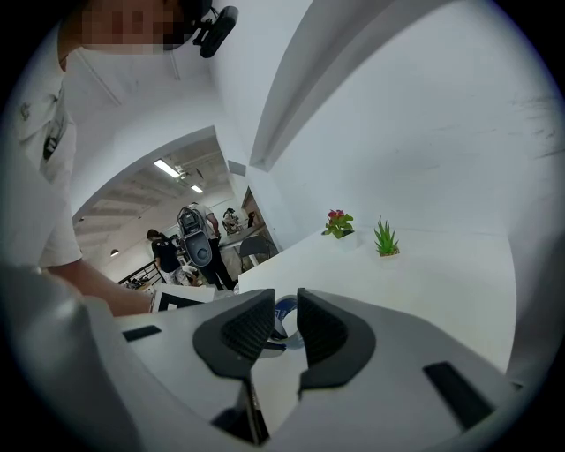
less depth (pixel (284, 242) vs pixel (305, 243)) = pixel (305, 243)
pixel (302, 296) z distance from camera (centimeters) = 9.9
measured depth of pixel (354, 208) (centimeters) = 56.8
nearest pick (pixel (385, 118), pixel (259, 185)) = pixel (385, 118)
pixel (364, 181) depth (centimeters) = 45.6
